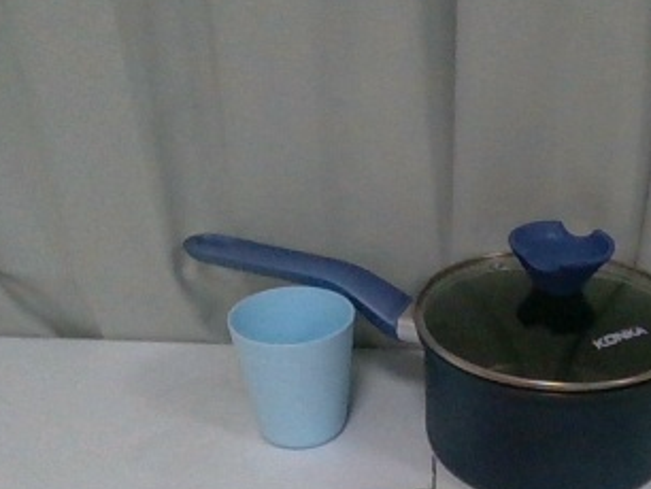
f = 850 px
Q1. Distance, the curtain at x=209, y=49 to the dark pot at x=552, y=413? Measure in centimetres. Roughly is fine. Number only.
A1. 30

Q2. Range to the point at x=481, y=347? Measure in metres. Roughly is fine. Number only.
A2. 0.47

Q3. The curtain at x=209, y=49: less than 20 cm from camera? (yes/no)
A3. no

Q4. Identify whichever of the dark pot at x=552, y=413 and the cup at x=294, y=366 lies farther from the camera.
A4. cup

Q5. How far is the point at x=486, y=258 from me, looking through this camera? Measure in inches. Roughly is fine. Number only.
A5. 22

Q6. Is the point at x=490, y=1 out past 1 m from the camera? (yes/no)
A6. no

